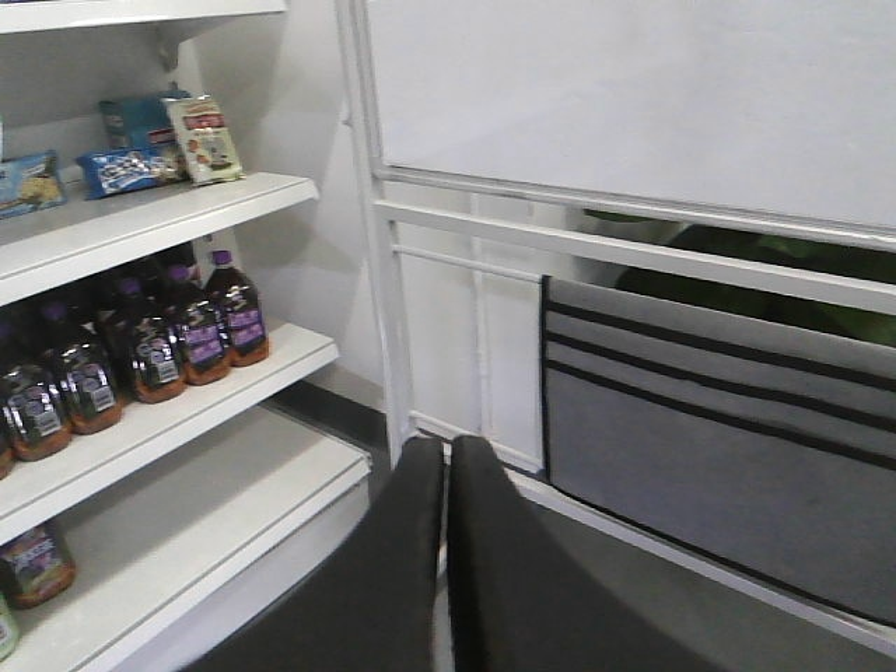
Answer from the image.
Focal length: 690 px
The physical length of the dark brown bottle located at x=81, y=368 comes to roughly 200 mm.
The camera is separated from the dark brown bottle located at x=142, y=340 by 1074 mm.
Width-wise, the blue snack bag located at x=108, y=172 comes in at 68 mm.
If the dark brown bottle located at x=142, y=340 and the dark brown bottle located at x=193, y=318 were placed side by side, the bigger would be the dark brown bottle located at x=193, y=318.
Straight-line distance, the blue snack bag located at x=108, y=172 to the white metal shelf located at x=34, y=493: 517 mm.
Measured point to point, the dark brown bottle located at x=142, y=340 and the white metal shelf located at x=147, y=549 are 378 mm apart.
